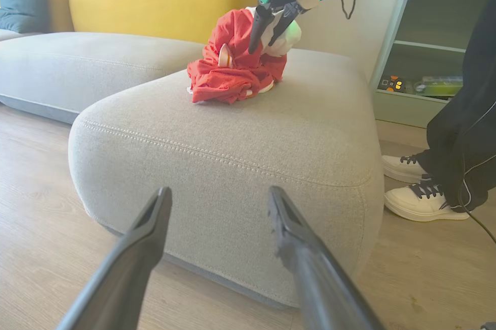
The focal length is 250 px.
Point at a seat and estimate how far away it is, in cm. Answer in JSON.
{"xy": [228, 151], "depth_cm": 35.1}
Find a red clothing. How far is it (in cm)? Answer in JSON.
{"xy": [232, 66], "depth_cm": 42.8}
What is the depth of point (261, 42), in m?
0.432
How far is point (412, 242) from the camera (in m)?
0.674
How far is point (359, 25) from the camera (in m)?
1.325
